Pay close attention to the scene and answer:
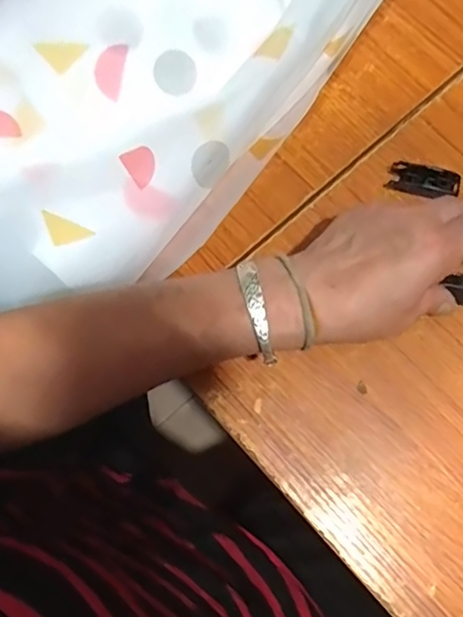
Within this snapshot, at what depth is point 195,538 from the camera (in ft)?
1.335

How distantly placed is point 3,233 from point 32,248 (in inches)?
0.86

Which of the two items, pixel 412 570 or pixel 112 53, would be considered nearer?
pixel 412 570

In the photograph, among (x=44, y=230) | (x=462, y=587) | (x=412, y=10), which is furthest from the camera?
(x=412, y=10)

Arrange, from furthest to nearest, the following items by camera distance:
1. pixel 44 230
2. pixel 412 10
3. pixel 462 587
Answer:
pixel 412 10, pixel 44 230, pixel 462 587

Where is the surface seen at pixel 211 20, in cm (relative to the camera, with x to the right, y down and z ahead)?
(-1.4, -20.9, 40.4)

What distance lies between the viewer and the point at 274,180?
399mm

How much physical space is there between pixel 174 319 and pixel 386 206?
13.9 cm

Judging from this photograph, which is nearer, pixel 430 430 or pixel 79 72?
pixel 430 430

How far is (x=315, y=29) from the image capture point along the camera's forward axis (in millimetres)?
390

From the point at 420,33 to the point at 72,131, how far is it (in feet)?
0.899

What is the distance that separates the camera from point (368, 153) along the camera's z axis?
40.2cm

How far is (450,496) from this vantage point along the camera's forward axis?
13.45 inches

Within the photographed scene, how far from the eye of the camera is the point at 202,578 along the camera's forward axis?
1.169 feet

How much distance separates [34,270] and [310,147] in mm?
217

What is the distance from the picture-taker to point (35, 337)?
0.974 feet

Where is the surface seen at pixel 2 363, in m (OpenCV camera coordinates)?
(-0.118, 0.029, 0.286)

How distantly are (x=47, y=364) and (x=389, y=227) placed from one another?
20.3cm

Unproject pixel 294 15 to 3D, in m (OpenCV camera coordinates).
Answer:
(0.044, -0.202, 0.382)

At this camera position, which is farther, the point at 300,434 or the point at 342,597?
the point at 342,597

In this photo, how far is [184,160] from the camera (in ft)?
1.212

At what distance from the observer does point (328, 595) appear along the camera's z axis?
0.430 meters

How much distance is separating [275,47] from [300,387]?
23.4cm
